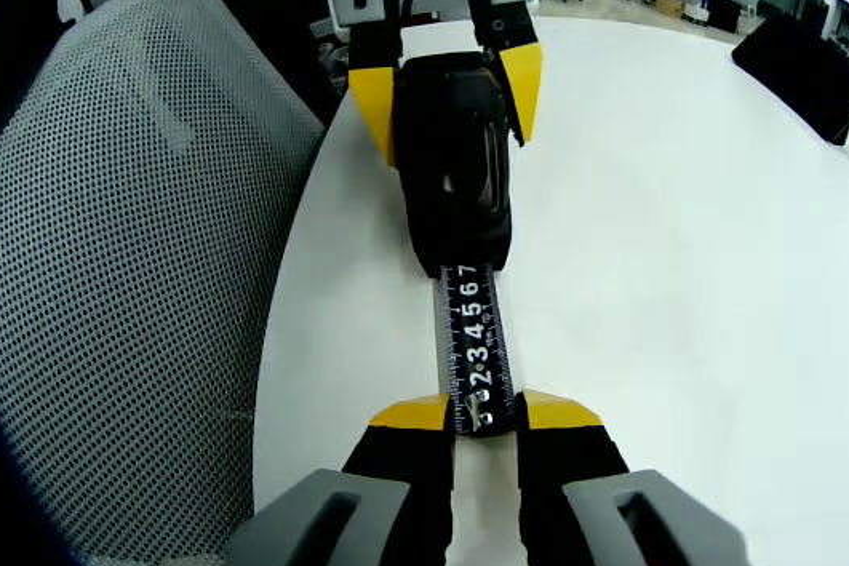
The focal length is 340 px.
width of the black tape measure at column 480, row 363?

0.022 m.

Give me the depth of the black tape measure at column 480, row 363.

0.124 m.

